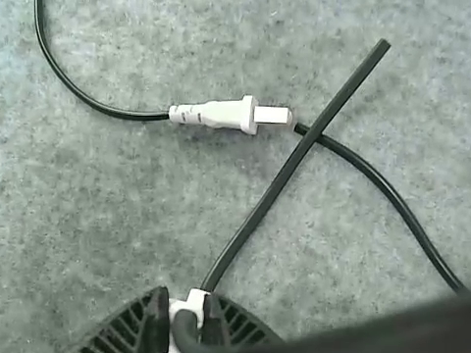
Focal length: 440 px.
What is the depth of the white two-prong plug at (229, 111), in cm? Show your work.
Real span ≈ 4.8 cm
Edges: (185, 104), (291, 121)
Span in the image = √((291 − 185)² + (121 − 104)²) = 107 px
Distance from the camera = focal length × real span ÷ span in the image = 440 × 4.8 ÷ 107 = 19.7 cm
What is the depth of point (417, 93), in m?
0.21
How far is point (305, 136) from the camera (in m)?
0.20
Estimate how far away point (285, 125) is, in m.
0.19
